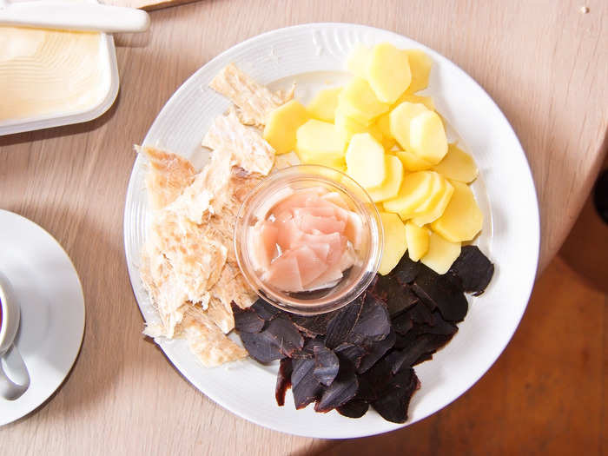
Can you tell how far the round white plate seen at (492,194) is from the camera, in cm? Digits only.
59.4
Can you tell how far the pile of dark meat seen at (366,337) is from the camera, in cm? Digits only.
56.7
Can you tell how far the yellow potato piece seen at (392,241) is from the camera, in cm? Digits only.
58.2
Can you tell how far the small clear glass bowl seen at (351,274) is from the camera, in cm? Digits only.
58.7
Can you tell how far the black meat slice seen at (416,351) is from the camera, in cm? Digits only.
57.9
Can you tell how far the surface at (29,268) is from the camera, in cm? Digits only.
57.1
